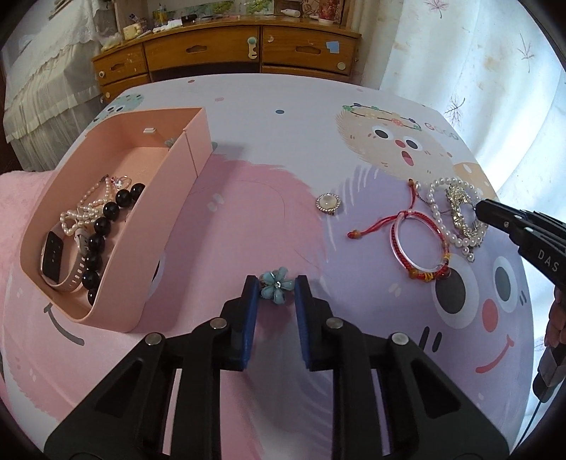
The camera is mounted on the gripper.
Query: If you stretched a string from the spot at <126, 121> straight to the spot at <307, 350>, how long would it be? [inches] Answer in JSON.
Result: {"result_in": 9.5}
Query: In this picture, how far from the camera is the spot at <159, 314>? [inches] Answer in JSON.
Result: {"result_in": 4.5}
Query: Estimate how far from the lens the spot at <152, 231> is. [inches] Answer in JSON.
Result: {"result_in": 4.7}
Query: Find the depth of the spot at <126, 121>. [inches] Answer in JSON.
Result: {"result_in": 6.5}
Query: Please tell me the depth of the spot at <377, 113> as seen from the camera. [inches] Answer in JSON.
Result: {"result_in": 10.3}
